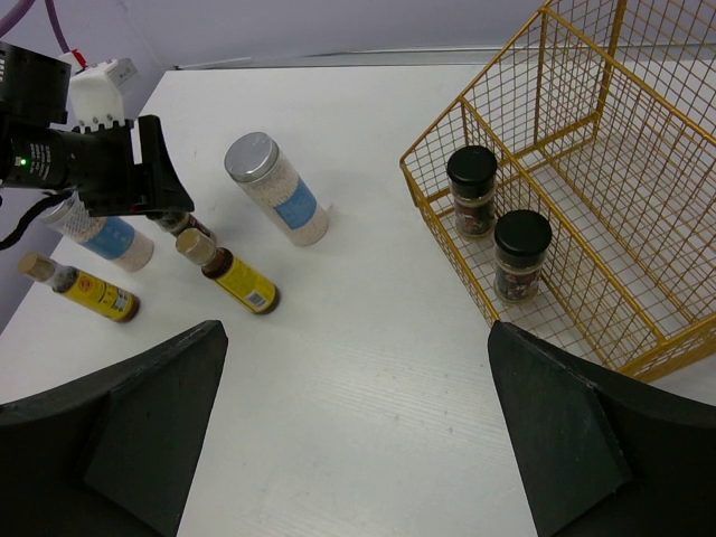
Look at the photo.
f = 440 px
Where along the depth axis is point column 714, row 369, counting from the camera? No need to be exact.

It's roughly 366 millimetres from the lens.

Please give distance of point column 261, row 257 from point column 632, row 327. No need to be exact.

Around 422 millimetres.

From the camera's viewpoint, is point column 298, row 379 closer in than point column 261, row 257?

yes

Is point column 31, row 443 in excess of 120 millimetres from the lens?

no

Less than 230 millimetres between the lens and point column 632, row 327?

no

